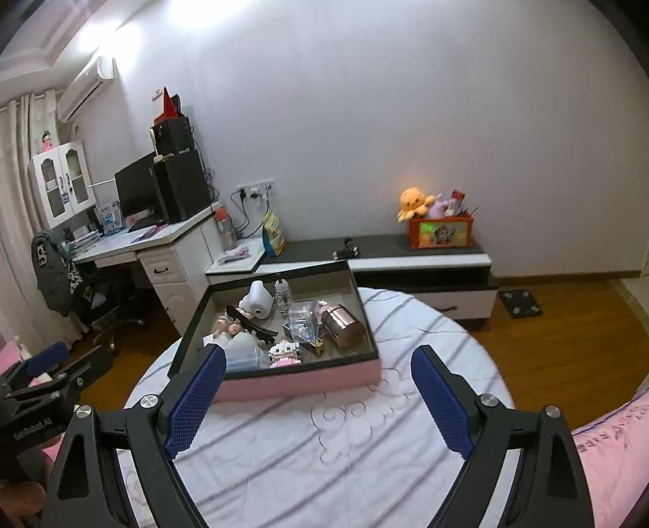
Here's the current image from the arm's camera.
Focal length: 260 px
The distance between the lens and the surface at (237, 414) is 0.279m.
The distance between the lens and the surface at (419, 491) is 0.164m.
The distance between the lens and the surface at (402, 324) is 0.383m.
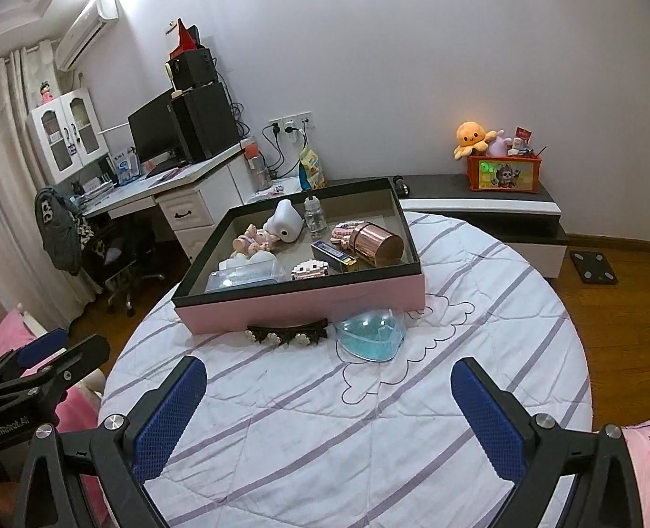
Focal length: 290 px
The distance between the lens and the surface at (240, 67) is 1.253m.
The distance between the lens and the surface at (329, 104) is 1.286m.
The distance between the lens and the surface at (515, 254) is 0.316m.
